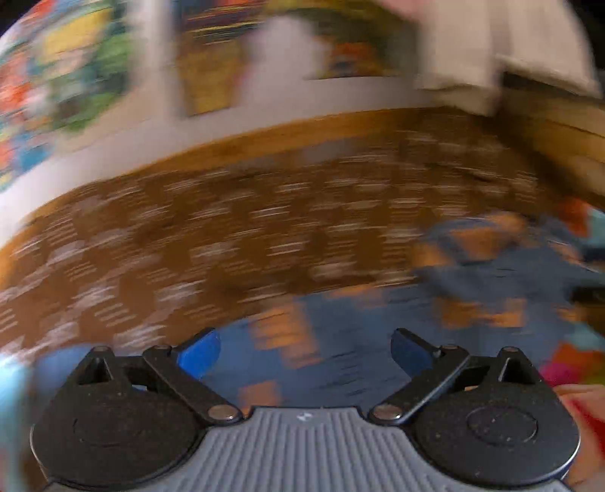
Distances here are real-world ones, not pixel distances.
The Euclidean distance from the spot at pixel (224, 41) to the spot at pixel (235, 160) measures two hundred sixty millimetres.
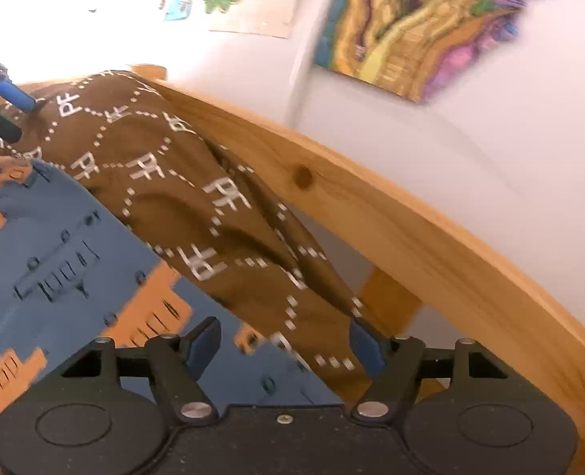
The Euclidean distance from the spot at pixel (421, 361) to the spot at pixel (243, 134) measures two hundred fifty millimetres.
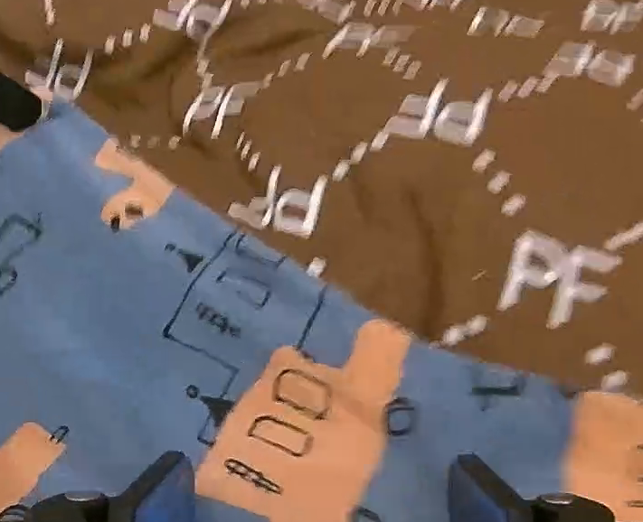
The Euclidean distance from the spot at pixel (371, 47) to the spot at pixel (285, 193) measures ninety-three millimetres.
